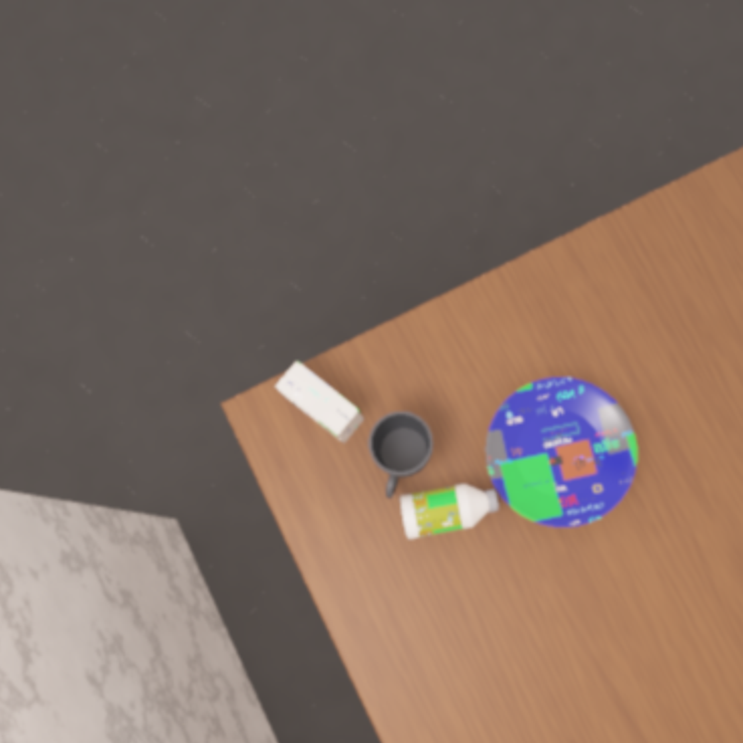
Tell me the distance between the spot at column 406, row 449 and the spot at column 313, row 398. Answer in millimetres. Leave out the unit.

155

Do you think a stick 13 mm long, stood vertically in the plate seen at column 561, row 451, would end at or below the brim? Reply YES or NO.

YES.

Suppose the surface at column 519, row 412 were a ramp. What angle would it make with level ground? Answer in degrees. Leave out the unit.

22

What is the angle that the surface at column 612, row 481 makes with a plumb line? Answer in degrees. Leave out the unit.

66

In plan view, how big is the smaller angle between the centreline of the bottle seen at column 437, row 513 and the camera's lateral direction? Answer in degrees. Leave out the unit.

9

